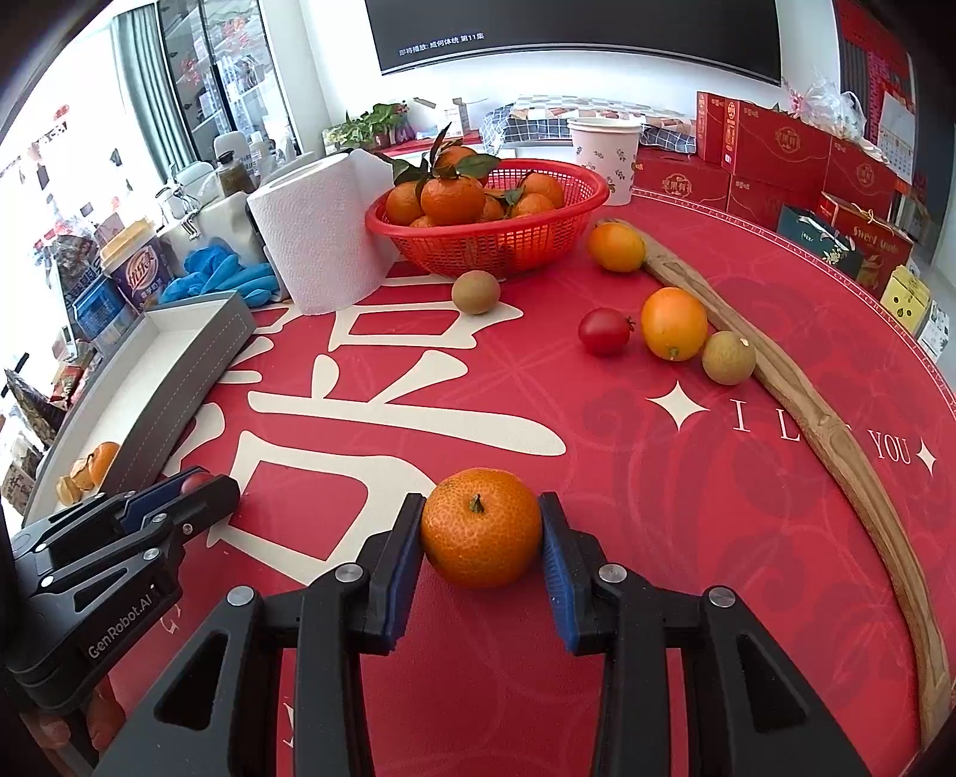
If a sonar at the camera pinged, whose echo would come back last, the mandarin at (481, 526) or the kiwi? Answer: the kiwi
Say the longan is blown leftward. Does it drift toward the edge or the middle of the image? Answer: the middle
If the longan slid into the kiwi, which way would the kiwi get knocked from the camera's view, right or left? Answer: left
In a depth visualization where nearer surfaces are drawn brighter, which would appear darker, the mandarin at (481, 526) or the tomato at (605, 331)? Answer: the tomato
